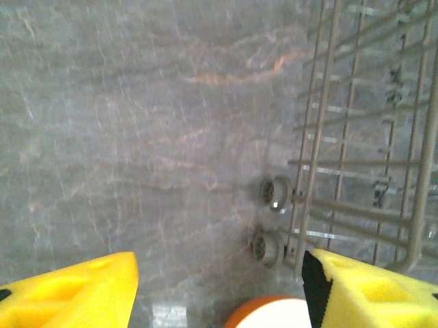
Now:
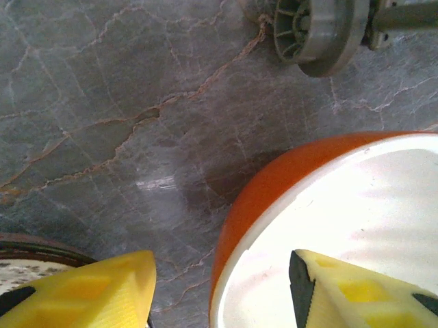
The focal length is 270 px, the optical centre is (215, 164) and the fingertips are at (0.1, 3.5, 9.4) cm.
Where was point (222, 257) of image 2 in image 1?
out of view
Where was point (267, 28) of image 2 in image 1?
[250, 243]
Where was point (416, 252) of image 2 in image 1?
out of view
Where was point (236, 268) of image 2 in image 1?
out of view
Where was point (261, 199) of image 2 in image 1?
[236, 320]
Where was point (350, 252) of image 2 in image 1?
out of view
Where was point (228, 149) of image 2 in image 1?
[227, 292]
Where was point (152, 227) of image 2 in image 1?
out of view
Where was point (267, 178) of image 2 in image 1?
[241, 309]
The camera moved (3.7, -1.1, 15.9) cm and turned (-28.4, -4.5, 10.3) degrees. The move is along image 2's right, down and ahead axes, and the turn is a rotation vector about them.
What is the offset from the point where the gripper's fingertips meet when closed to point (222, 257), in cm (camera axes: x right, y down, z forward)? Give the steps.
In image 1: out of view, so can't triangulate
Depth ~ 8.5 cm
Right of the camera = (x - centre x) * depth / focal length = (222 - 215) * 8.5 / 270 = 0.2 cm
Down from the camera = (y - centre y) * depth / focal length = (257 - 164) * 8.5 / 270 = 2.9 cm
From the fingertips = (right, down, depth) - fingertips = (0.2, 2.9, 8.5) - (0.1, 3.5, 9.4) = (0.1, -0.6, -0.9) cm
Is that point where the fingertips would close? yes
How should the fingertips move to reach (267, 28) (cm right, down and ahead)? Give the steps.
In image 1: (250, 243)
Lens distortion: small
Without the rotation = (250, 243) rotated by (28.4, 4.5, -10.3) degrees = (273, 97)
Shift in y = 97 - 28 = 69 px
Pixels from centre = 97 - 164 = -67 px
Depth = (focal length * move down - pixels from centre * move ahead) / shift = (270 * (-1.1) - (-67) * 15.9) / 69 = (-297 - (-1065.3)) / 69 = 768.3 / 69 = 11.1 cm
Right of the camera = (x - centre x) * depth / focal length = (267 - 215) * 11.1 / 270 = 2.1 cm
Down from the camera = (y - centre y) * depth / focal length = (28 - 164) * 11.1 / 270 = -5.6 cm
From the fingertips = (right, down, depth) - fingertips = (2.1, -5.6, 11.1) - (0.1, 3.5, 9.4) = (2.0, -9.1, 1.7) cm
Is that point where the fingertips would close? no
